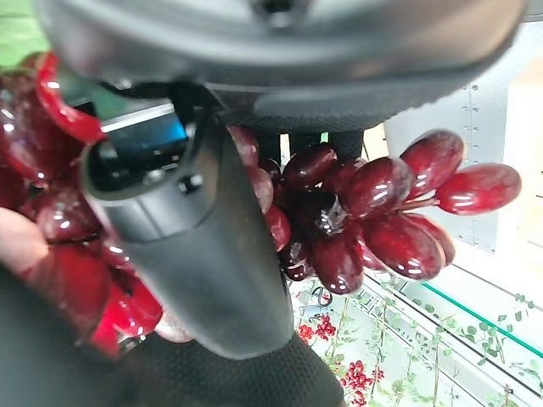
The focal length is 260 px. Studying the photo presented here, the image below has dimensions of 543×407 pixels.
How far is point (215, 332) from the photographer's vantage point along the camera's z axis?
65mm

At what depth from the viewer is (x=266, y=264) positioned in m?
0.068

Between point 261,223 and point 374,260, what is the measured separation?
2.28 inches

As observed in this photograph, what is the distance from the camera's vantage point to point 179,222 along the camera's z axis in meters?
0.050

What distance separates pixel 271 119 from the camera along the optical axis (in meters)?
0.081

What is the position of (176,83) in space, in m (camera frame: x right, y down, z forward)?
(-0.018, -0.025, 0.050)

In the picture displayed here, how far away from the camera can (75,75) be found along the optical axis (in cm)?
5.0

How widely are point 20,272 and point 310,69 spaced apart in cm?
9.4

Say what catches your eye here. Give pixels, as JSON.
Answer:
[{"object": "red grapes", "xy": [373, 213]}]

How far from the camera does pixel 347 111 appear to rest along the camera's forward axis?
0.208ft

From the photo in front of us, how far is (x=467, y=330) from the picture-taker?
78.7cm

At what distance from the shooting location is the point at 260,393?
8.3 centimetres

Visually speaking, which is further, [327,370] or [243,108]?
[327,370]

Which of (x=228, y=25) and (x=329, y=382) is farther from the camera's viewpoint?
(x=329, y=382)

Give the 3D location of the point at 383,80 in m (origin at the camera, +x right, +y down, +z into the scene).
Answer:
(0.022, -0.025, 0.048)

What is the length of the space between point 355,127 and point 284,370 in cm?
8.6

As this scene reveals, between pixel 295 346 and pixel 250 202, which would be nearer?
pixel 250 202
